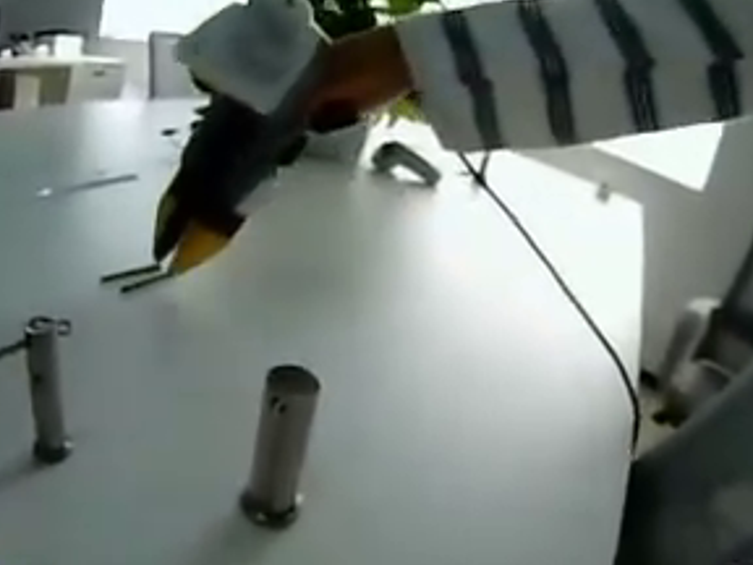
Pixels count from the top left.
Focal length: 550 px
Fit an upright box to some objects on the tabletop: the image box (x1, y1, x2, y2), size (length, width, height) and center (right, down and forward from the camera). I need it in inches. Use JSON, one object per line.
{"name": "metal cylinder", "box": [241, 364, 322, 528], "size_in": [0.8, 0.6, 2.6], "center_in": [-1.4, 2.5, 7.8]}

